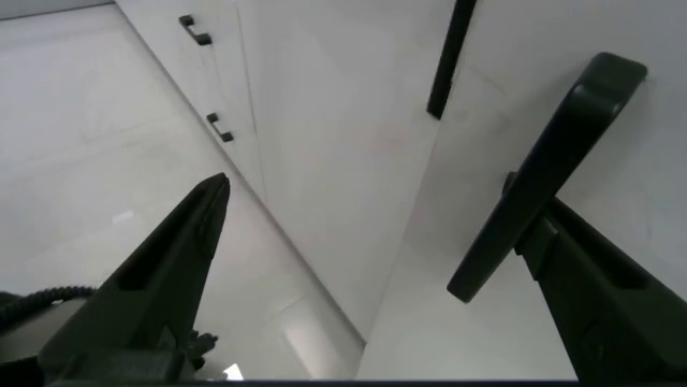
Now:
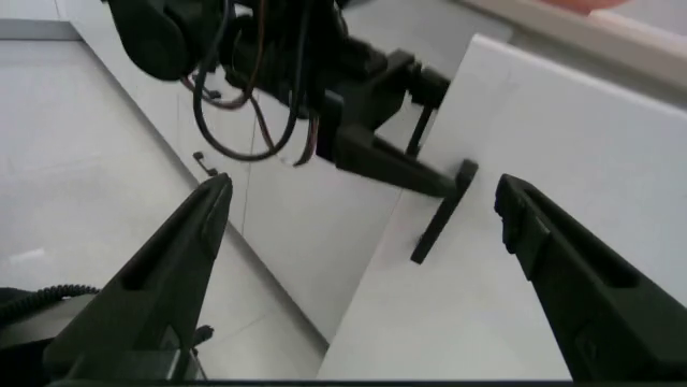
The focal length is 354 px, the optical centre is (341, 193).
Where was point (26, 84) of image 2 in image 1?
[67, 56]
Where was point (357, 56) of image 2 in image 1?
out of view
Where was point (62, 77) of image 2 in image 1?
[100, 44]
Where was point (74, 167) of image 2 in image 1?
[108, 139]
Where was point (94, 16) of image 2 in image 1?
out of view
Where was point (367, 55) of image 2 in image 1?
out of view
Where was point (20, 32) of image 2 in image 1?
[60, 2]
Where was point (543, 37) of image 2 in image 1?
out of view
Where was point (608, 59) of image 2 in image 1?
out of view
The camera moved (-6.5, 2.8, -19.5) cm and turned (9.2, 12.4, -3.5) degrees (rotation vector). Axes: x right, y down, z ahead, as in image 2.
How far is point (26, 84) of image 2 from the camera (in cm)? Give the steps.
Match in image 1: (67, 56)
Lens distortion: small
With the camera's turn undone = (67, 56) rotated by (-9.2, -12.4, 3.5) degrees = (-50, 75)
Disparity in x = -50 - 26 = -76 px
Pixels from centre = -50 - 341 = -391 px
Depth = (focal length * move right - pixels from centre * move ahead) / disparity = (354 * (-6.5) - (-391) * (-19.5)) / (-76) = (-2301 - 7624.5) / (-76) = -9925.5 / (-76) = 130.6 cm
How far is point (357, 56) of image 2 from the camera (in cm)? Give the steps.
Match in image 1: out of view, so can't triangulate
Estimated depth ~ 21.9 cm
